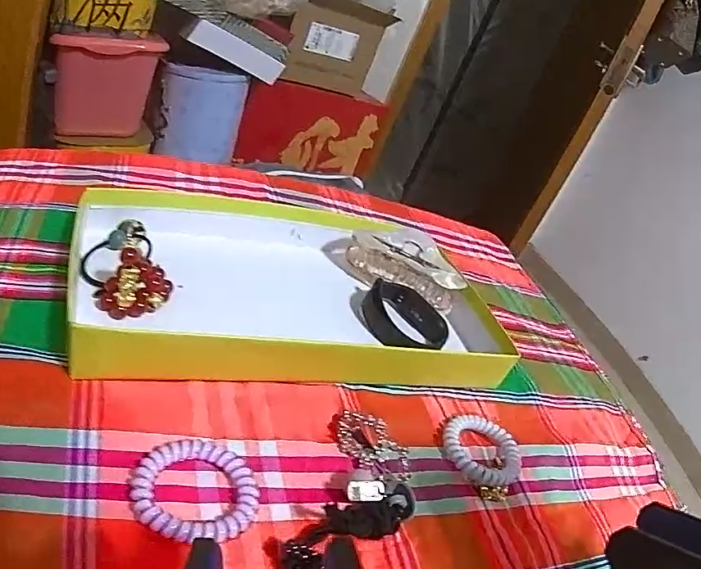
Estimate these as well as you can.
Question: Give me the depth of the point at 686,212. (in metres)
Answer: 1.605 m

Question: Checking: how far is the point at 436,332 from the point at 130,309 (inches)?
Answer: 8.1 in

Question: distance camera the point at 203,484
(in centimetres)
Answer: 19.7 cm

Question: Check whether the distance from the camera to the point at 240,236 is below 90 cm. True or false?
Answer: true

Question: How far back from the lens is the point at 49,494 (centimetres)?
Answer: 16.1 cm

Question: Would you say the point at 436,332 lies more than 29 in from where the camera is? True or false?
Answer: false

